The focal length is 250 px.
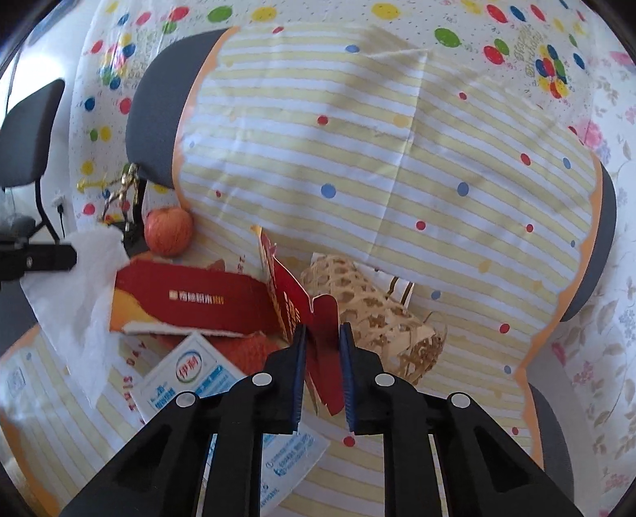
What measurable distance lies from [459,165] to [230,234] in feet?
0.912

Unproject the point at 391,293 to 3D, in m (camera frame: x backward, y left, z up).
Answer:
(-0.261, -0.080, -0.038)

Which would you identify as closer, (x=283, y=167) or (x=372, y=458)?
(x=372, y=458)

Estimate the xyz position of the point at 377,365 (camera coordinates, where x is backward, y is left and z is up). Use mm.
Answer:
(-87, -22, -41)

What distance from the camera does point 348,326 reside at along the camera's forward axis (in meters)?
0.114

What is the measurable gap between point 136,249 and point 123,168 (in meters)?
0.333

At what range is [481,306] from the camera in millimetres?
252

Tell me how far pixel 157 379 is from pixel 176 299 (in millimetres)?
86

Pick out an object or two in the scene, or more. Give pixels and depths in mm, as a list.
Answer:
- woven basket [372, 301]: 180 mm
- torn red box [315, 318]: 115 mm

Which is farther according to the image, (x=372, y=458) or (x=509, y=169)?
(x=509, y=169)

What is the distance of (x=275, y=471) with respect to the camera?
91mm

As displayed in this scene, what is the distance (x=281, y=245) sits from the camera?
0.925 feet

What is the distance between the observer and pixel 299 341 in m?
0.103

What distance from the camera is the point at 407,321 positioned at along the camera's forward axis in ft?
0.522

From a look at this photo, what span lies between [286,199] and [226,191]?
85mm

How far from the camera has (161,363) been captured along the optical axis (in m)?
0.118

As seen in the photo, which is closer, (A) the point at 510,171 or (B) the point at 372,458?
(B) the point at 372,458

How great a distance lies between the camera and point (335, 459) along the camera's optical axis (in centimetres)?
14.0
